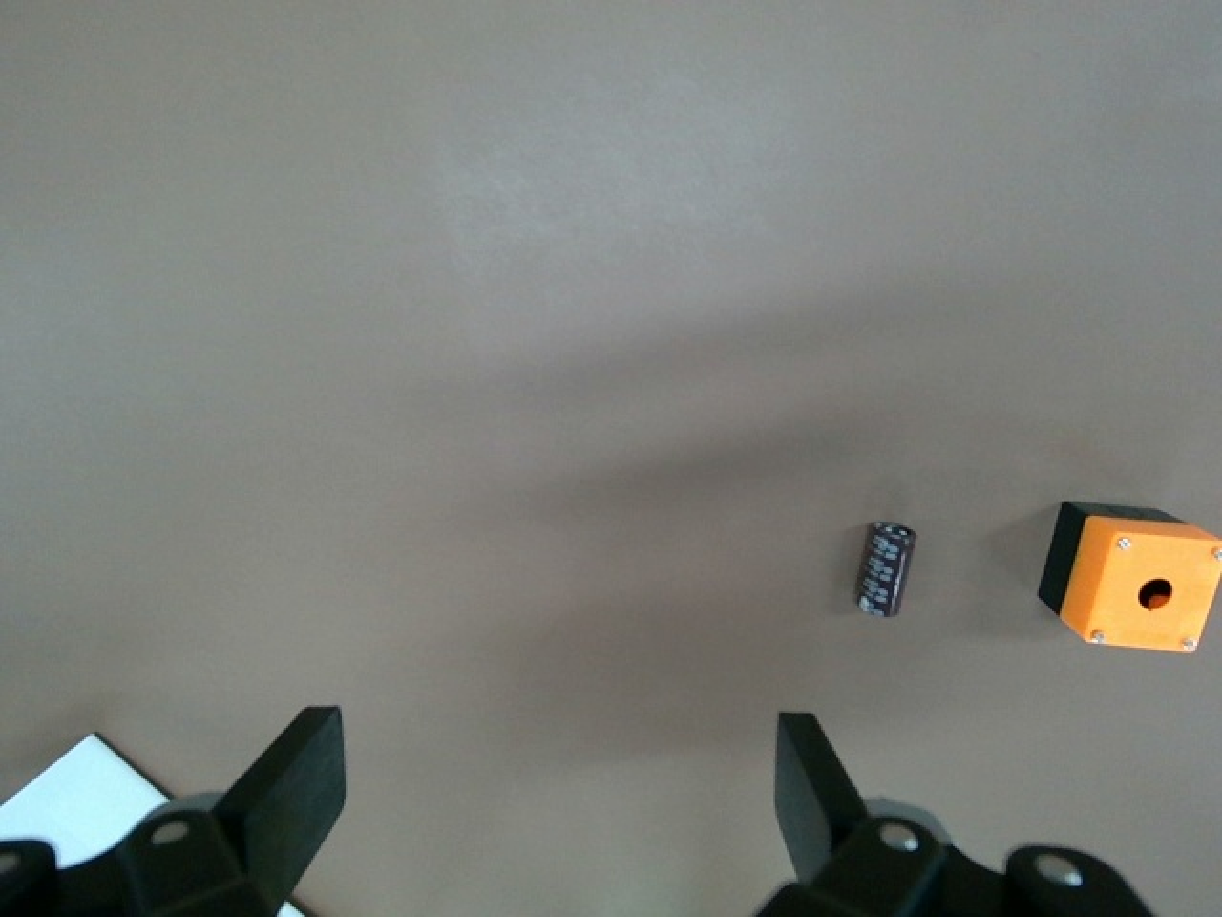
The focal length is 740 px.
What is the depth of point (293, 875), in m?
0.125
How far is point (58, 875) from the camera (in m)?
0.102
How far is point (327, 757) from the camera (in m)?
0.144
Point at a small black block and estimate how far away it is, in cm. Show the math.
Location: (888, 570)
Endpoints: (873, 613), (893, 524)
Span in pixels = sqrt((893 - 873)**2 + (613 - 524)**2) = 91 px
Physical span ~ 6.6 cm
Distance from the camera = focal length * physical span / span in pixels = 740 * 6.6 / 91 = 53.7 cm
